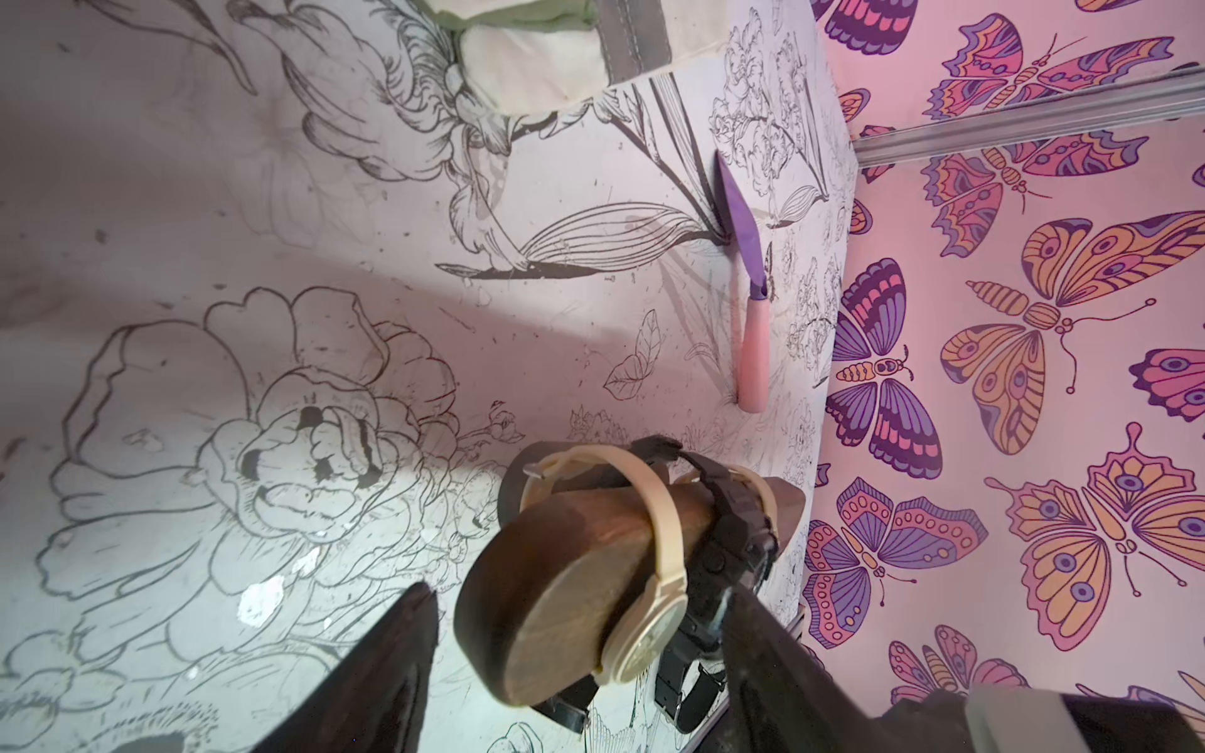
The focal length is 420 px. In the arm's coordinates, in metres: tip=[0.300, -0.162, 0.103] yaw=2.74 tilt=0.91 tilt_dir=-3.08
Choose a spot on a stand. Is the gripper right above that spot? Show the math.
Stand: pixel (535, 627)
Spot straight below the gripper: (568, 599)
Offset right in the picture ≈ -0.009 m
Offset up in the picture ≈ -0.003 m
Picture right, in the arm's axes = (cos(yaw), sin(yaw)) = (cos(2.74), sin(2.74)) = (-0.920, 0.391)
Picture up, in the arm's axes = (-sin(yaw), cos(yaw)) = (-0.391, -0.920)
Move = offset right * picture right + offset up * picture up = -0.009 * (-0.920, 0.391) + (-0.003) * (-0.391, -0.920) = (0.009, -0.001) m
Target = tip + move = (0.300, -0.162) + (0.009, -0.001) = (0.309, -0.163) m
Distance to move = sqrt(0.009^2 + (-0.001)^2) = 0.009 m
Lined up (within 0.02 m)? 0.009 < 0.02, so yes
